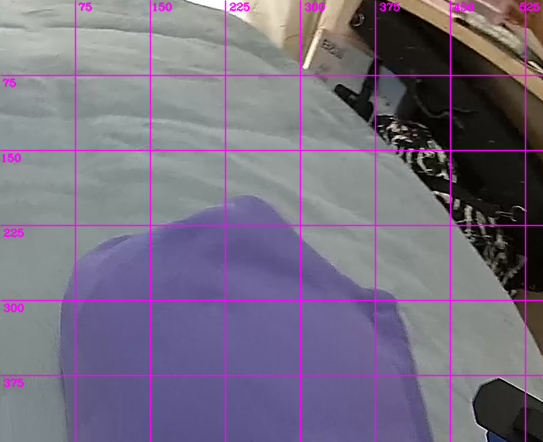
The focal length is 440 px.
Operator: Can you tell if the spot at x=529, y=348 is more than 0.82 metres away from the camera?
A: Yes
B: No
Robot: B
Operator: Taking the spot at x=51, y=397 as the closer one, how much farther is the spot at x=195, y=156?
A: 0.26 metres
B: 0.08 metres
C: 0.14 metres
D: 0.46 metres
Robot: A
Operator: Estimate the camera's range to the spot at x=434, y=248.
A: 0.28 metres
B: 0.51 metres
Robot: B
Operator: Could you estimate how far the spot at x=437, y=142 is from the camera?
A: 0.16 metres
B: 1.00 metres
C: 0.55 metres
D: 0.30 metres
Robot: B
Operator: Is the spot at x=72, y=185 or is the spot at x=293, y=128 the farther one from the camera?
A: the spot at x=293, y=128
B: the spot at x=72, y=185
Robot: A
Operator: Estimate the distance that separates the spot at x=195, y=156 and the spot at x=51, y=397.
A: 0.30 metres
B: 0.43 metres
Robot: A
